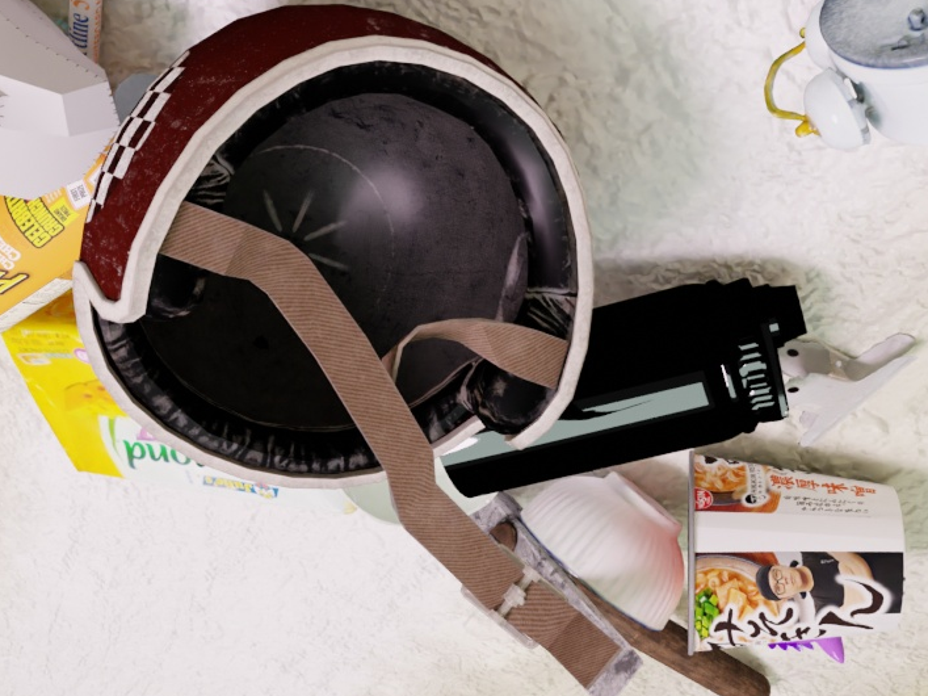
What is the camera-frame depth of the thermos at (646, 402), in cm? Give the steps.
Edges: (442, 457), (781, 378)
True size parallel to the image plane: about 18.8 cm
Apparent size = sqrt((781 - 442)^2 + (457 - 378)^2) = 348 px
Focal length: about 1200 px
Depth = focal length * true size / apparent size = 1200 * 18.8 / 348 = 64.8 cm
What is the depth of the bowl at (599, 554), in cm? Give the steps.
Edges: (533, 495), (677, 610)
True size parallel to the image plane: about 11.9 cm
Apparent size = sqrt((677 - 533)^2 + (610 - 495)^2) = 184 px
Depth = focal length * true size / apparent size = 1200 * 11.9 / 184 = 77.6 cm
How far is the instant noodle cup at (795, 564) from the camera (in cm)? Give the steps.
Edges: (687, 552), (903, 552)
True size parallel to the image plane: about 13.2 cm
Apparent size = 903 - 687 = 216 px
Depth = focal length * true size / apparent size = 1200 * 13.2 / 216 = 73.3 cm
